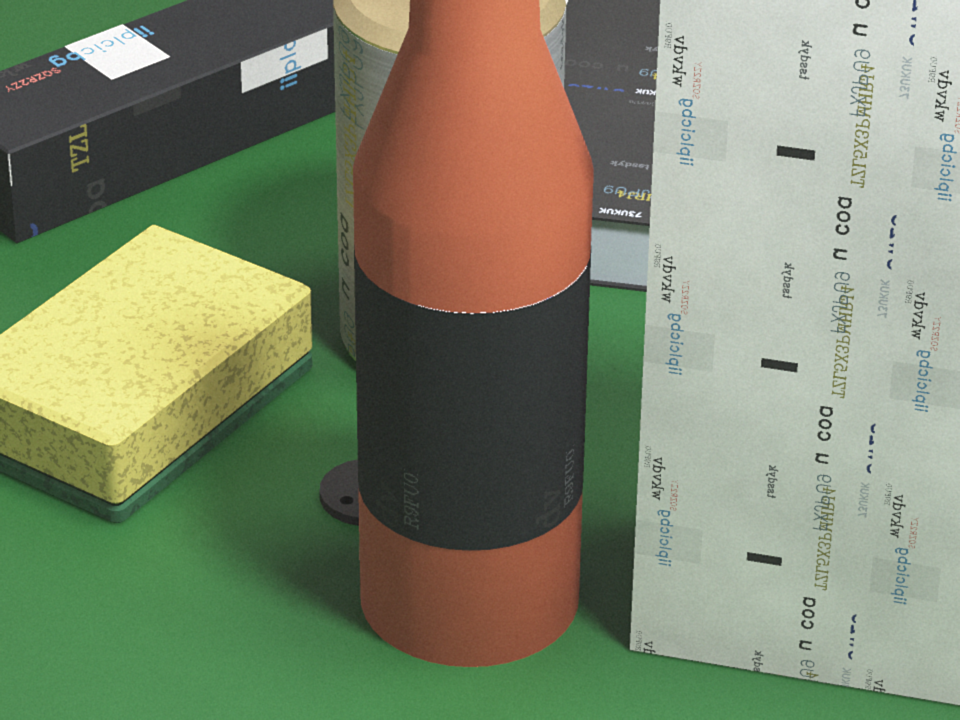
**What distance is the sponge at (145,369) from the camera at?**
~91.0 centimetres.

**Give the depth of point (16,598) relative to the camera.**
~87.5 centimetres.

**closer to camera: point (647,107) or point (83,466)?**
Point (83,466).

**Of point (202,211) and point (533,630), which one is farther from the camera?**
Point (202,211).

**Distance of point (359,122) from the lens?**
~90.7 centimetres.

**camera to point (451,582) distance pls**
~83.7 centimetres.

